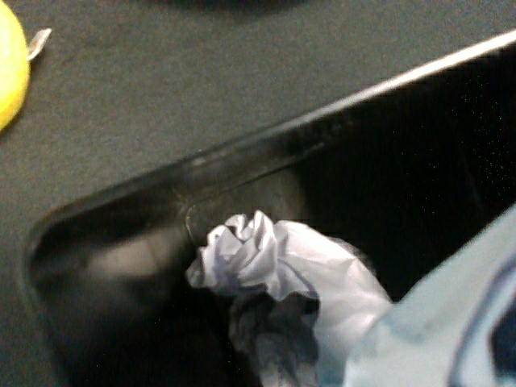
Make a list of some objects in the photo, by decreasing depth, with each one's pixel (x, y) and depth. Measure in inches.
1. yellow round object: [14, 72]; 6.6 in
2. crumpled white paper: [291, 243]; 5.6 in

